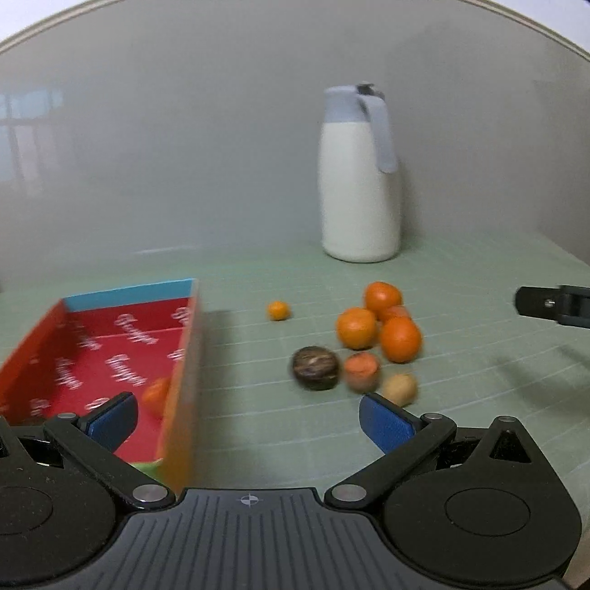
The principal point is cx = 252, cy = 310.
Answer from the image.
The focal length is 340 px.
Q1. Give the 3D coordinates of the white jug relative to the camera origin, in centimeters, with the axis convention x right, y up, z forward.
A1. [14.7, 21.8, 41.6]

